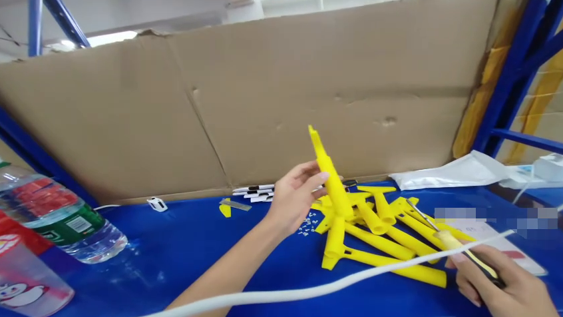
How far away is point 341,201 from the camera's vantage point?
33.1 centimetres

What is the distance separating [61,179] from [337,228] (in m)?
0.742

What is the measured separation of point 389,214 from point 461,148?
343 millimetres

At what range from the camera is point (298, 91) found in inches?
17.82

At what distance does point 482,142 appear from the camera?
1.704ft

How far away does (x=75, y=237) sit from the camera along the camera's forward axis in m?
0.424

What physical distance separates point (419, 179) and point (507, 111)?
26.8cm

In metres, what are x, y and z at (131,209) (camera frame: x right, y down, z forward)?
(-0.497, 0.225, 0.696)

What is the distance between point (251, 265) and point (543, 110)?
77.0 centimetres

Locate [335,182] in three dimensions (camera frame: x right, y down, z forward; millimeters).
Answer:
(86, 50, 332)

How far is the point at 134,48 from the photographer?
1.381 ft

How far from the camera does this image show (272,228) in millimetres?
301

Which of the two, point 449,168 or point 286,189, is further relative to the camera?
point 449,168

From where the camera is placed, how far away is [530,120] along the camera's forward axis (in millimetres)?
504

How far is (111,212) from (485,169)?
3.667ft

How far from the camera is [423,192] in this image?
0.548 m

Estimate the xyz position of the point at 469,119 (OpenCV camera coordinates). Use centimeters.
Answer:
(45.6, -12.4, 50.7)

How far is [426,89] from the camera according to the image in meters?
0.456

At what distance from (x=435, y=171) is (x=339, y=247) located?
415 millimetres
